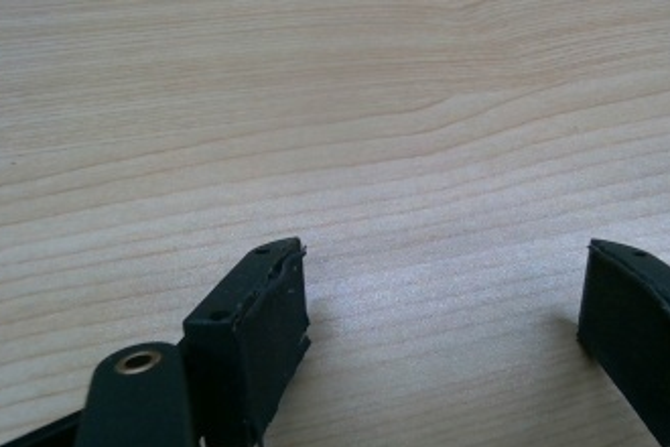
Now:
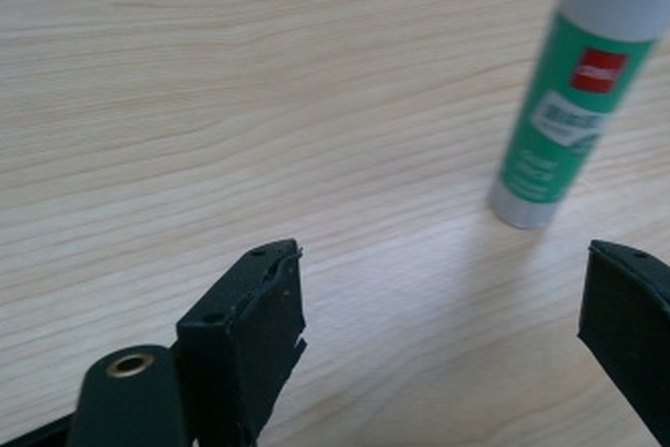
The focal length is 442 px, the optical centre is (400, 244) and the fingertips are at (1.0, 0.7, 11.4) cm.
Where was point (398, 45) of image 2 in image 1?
[650, 22]
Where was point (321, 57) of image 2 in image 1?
[555, 31]
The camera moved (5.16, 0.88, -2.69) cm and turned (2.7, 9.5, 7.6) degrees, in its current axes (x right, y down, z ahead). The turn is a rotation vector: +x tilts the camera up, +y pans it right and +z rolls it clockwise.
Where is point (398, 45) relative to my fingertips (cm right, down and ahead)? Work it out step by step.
In image 1: (650, 22)
Lens distortion: small
With the camera's turn undone = (650, 22) rotated by (-2.7, -9.5, -7.6) degrees = (530, 38)
Shift in x = 530 - 398 = 132 px
Pixels from centre = 530 - 400 = 130 px
Depth = (focal length * move right - pixels from centre * move ahead) / shift = (442 * 5.16 - 130 * (-2.69)) / 132 = (2280.72 - (-349.7)) / 132 = 2630.42 / 132 = 19.9 cm
Right of the camera = (x - centre x) * depth / focal length = (398 - 400) * 19.9 / 442 = -0.1 cm
Down from the camera = (y - centre y) * depth / focal length = (45 - 244) * 19.9 / 442 = -9.0 cm
From the fingertips = (right, down, depth) - fingertips = (-0.1, -9.0, 19.9) - (1.0, 0.7, 11.4) = (-1.1, -9.7, 8.5) cm
Between the fingers? no
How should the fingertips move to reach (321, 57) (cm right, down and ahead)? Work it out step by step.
In image 1: (555, 31)
Lens distortion: small
With the camera's turn undone = (555, 31) rotated by (-2.7, -9.5, -7.6) degrees = (448, 51)
Shift in x = 448 - 321 = 127 px
Pixels from centre = 448 - 400 = 48 px
Depth = (focal length * move right - pixels from centre * move ahead) / shift = (442 * 5.16 - 48 * (-2.69)) / 127 = (2280.72 - (-129.12)) / 127 = 2409.84 / 127 = 19.0 cm
Right of the camera = (x - centre x) * depth / focal length = (321 - 400) * 19.0 / 442 = -3.4 cm
Down from the camera = (y - centre y) * depth / focal length = (57 - 244) * 19.0 / 442 = -8.0 cm
From the fingertips = (right, down, depth) - fingertips = (-3.4, -8.0, 19.0) - (1.0, 0.7, 11.4) = (-4.4, -8.7, 7.6) cm
Between the fingers? no
